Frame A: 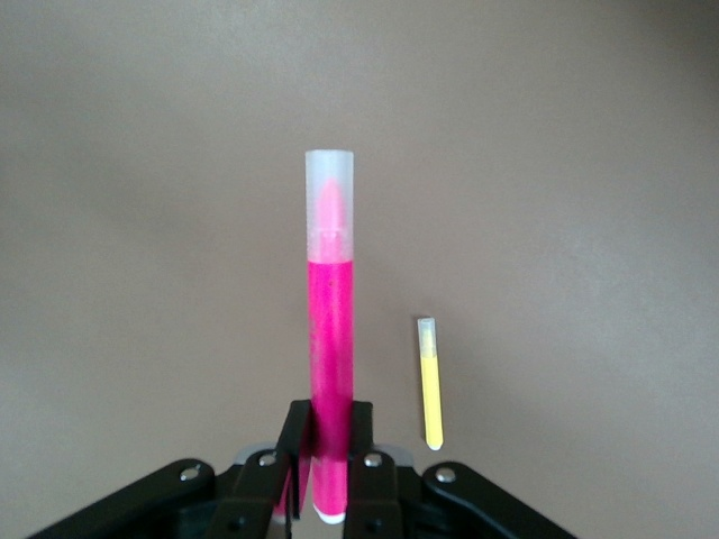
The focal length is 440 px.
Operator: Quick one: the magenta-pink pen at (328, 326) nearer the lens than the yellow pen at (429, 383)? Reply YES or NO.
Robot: YES
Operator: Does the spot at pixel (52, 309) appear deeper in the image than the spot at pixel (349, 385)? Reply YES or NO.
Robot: YES
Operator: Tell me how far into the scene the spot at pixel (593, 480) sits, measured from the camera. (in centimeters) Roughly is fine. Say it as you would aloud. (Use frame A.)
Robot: Forty-four centimetres
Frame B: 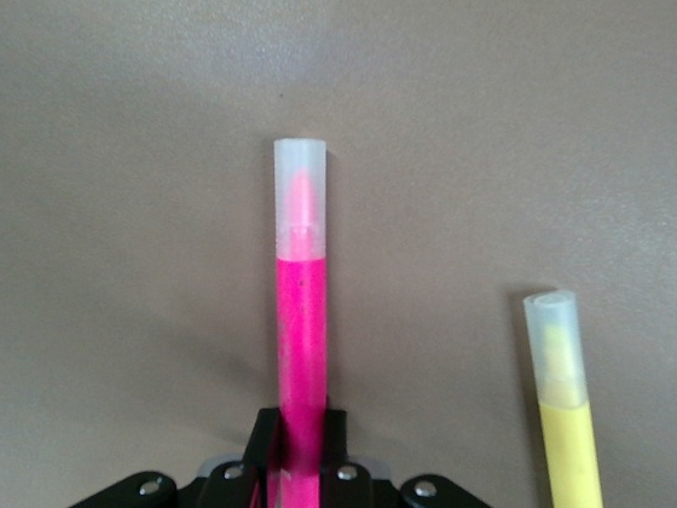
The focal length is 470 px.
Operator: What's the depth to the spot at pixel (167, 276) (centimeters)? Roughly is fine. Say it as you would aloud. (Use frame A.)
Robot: Forty centimetres
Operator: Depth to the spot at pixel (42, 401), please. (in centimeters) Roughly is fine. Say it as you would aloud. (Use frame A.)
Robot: Forty-two centimetres
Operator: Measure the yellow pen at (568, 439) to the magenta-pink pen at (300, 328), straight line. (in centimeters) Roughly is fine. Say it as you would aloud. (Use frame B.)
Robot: Nine centimetres
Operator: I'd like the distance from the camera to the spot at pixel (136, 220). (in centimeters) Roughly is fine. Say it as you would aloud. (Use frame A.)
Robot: Thirty-eight centimetres
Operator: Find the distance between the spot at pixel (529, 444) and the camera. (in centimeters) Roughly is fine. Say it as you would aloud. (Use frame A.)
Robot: Forty-three centimetres
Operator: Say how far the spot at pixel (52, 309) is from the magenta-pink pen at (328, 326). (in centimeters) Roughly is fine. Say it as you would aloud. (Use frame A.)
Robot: Thirty-eight centimetres
